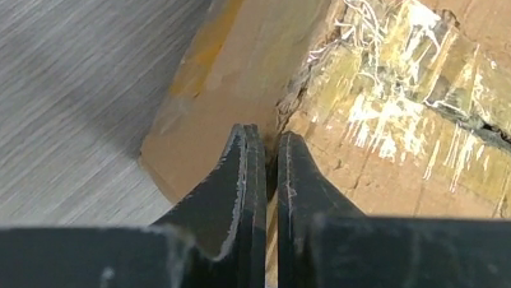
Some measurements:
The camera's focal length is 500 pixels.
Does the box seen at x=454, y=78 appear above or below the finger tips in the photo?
above
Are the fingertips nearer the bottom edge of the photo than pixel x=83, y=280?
no
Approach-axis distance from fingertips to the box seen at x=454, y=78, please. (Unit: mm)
26
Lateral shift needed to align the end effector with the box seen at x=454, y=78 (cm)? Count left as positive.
-6.3
